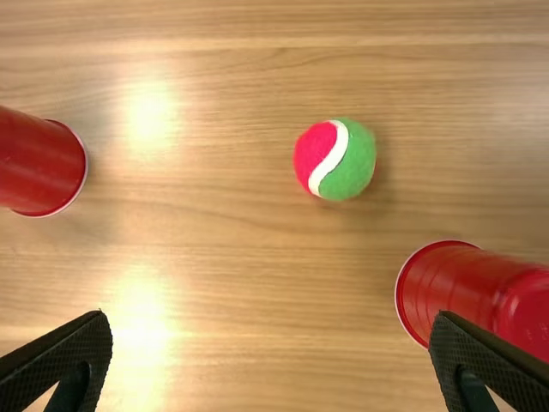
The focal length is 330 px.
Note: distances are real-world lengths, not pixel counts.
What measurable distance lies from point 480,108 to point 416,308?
19.0 centimetres

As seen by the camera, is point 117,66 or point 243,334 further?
point 117,66

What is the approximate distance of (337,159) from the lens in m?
0.237

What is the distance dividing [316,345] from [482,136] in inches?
9.22

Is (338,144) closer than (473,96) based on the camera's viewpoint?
Yes

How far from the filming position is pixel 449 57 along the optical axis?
0.304 metres

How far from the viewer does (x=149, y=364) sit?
0.289 m

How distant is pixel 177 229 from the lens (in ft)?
0.990

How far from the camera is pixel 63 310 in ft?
0.985

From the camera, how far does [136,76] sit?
32.2 centimetres

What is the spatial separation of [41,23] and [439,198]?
0.425 metres

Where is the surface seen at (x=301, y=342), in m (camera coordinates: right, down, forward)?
(0.028, 0.115, 0.283)

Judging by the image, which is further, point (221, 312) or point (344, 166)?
point (221, 312)

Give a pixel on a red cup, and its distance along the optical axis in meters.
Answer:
(472, 292), 0.186 meters

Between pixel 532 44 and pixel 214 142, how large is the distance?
0.304m

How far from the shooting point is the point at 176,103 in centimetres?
31.6

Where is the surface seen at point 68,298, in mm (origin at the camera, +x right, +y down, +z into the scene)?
(-183, 83, 301)

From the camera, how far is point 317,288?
0.287 meters
